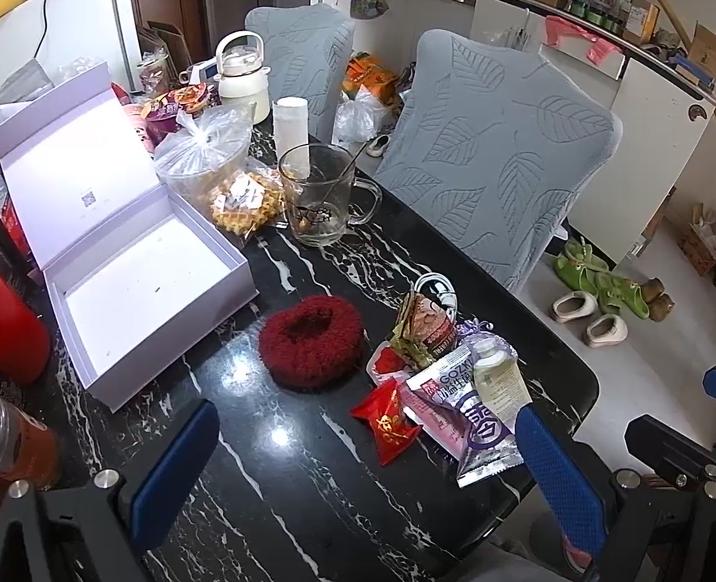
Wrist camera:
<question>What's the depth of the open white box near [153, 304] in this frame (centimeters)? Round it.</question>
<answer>39cm</answer>
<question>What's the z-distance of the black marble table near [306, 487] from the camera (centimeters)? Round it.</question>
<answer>29cm</answer>
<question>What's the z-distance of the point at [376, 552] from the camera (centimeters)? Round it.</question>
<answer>25cm</answer>
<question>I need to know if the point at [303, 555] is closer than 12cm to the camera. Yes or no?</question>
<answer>No</answer>
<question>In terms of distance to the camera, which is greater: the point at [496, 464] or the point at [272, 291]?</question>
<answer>The point at [272, 291]</answer>
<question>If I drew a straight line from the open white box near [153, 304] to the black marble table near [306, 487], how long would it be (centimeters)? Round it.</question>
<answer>28cm</answer>
